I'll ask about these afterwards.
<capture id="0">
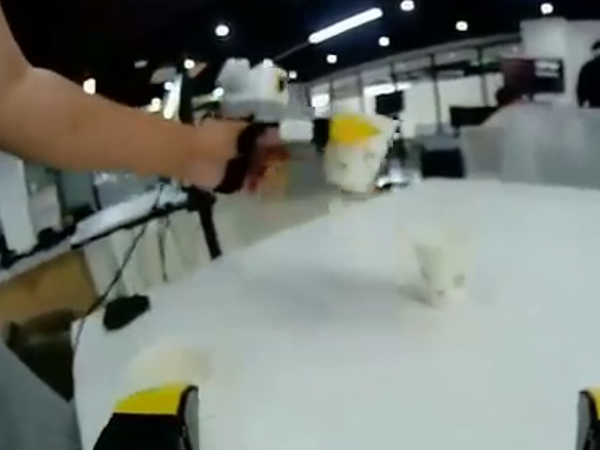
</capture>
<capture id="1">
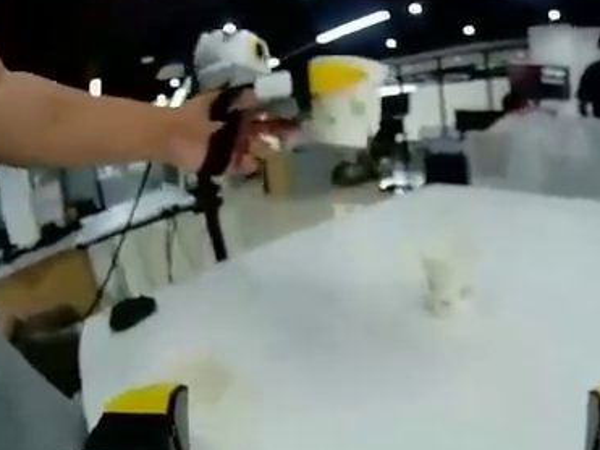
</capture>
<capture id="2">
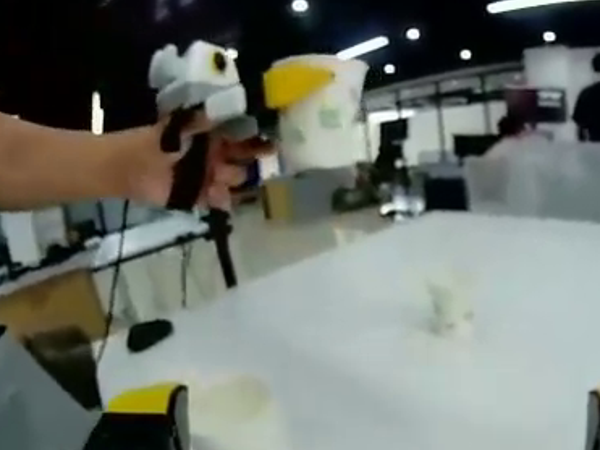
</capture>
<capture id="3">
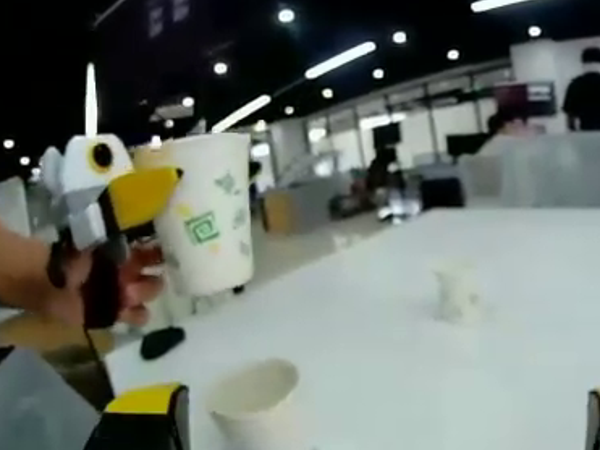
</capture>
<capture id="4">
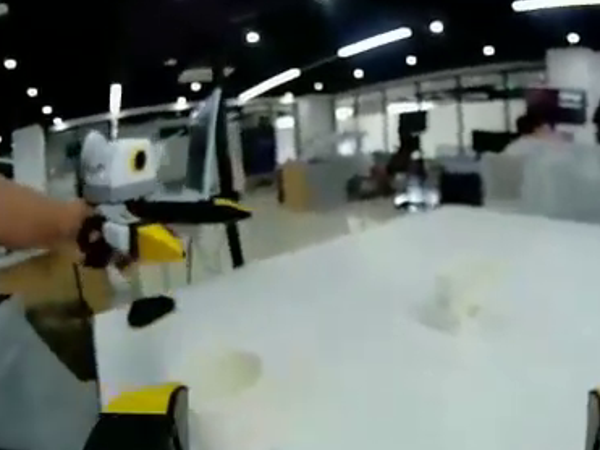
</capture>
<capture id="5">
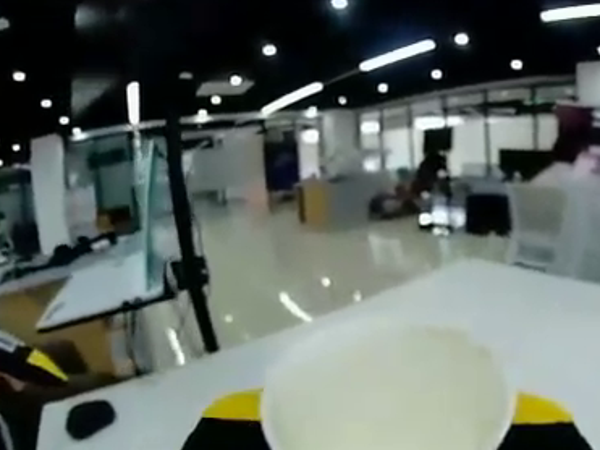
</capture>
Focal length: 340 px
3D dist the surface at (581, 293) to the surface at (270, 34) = 4271 millimeters
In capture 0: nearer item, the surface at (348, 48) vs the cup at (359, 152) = the cup at (359, 152)
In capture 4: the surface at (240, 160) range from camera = 6315 millimeters
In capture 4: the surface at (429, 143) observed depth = 5690 millimeters
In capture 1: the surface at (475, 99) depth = 5129 millimeters
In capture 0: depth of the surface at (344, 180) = 356 millimeters
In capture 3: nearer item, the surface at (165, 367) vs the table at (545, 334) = the table at (545, 334)
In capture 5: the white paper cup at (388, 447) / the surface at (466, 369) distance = 47 millimeters
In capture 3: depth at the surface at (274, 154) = 6201 millimeters
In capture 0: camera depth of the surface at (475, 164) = 1992 millimeters
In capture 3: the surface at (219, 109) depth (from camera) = 6044 millimeters
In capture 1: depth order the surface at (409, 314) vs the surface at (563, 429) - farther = the surface at (409, 314)
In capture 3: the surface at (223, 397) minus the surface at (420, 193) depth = -4471 millimeters
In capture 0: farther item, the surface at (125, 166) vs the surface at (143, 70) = the surface at (143, 70)
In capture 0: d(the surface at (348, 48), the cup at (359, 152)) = 6126 millimeters
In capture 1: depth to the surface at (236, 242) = 3961 millimeters
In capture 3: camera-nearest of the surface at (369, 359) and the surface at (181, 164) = the surface at (181, 164)
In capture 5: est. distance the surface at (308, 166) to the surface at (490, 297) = 5612 millimeters
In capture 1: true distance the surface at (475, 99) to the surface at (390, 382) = 6124 millimeters
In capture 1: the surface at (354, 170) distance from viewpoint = 5835 millimeters
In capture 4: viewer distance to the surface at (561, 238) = 684 millimeters
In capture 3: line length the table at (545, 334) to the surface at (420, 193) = 4639 millimeters
